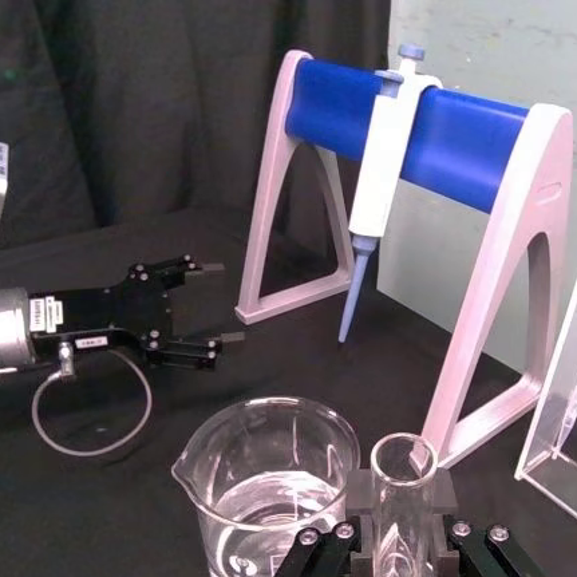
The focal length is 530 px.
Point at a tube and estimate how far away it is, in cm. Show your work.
Position in the image: (410, 525)
Endpoints: (374, 513), (431, 513)
Span in the image = 431 - 374 = 57 px
True span ≈ 1.6 cm
Distance from the camera = focal length * true span / span in the image = 530 * 1.6 / 57 = 14.9 cm
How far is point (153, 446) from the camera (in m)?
0.44
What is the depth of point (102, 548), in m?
0.36
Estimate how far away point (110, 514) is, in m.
0.38
